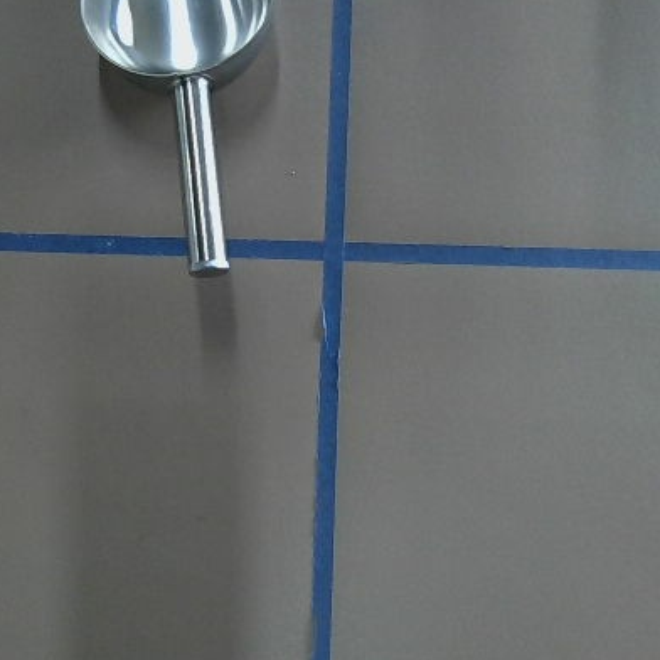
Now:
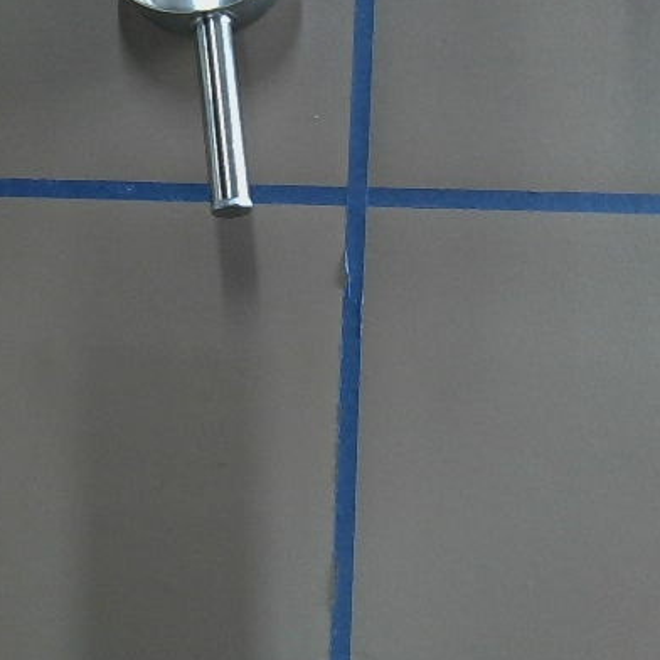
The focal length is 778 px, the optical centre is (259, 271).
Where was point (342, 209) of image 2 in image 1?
[319, 264]
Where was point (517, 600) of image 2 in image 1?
[493, 652]
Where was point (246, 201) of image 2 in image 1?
[223, 262]
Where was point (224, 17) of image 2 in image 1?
[202, 80]
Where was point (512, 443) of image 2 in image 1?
[487, 496]
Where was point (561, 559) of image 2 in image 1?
[536, 611]
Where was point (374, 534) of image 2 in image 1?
[352, 587]
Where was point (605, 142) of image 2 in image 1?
[576, 198]
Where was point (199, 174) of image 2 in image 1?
[178, 228]
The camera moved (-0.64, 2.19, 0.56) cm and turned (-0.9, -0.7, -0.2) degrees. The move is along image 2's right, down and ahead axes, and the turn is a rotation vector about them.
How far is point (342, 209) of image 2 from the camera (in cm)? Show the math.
Match in image 1: (319, 264)
Lens distortion: small
With the camera's turn undone = (319, 264) rotated by (0.9, 0.7, 0.2) degrees = (329, 252)
Disparity in y = 252 − 209 = 43 px
Pixels from centre = 252 − 271 = -19 px
Depth = (focal length × move down − pixels from centre × move ahead) / disparity = (778 × 2.19 − (-19) × 0.56) / 43 = (1703.82 − (-10.64)) / 43 = 1714.46 / 43 = 39.9 cm
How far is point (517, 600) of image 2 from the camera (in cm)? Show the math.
Match in image 1: (493, 652)
Lens distortion: small
With the camera's turn undone = (493, 652) rotated by (0.9, 0.7, 0.2) degrees = (500, 639)
Disparity in y = 639 − 600 = 39 px
Pixels from centre = 639 − 271 = 368 px
Depth = (focal length × move down − pixels from centre × move ahead) / disparity = (778 × 2.19 − 368 × 0.56) / 39 = (1703.82 − 206.08) / 39 = 1497.74 / 39 = 38.4 cm
